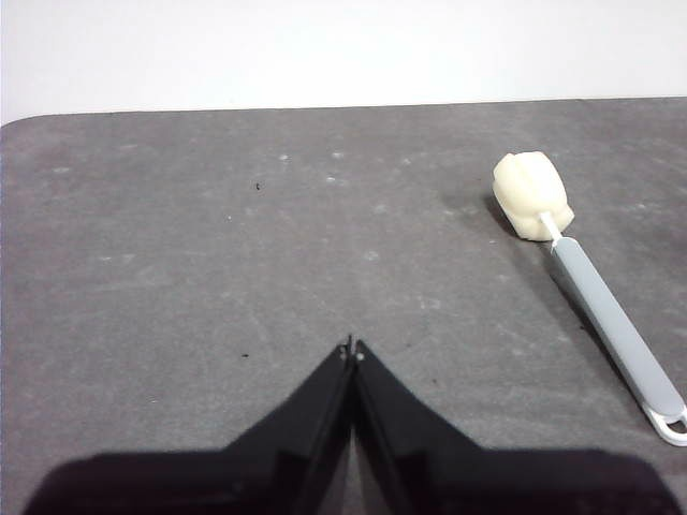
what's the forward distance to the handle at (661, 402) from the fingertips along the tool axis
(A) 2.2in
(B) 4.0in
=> (B)
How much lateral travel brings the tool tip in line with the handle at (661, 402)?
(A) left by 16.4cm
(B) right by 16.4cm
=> (B)
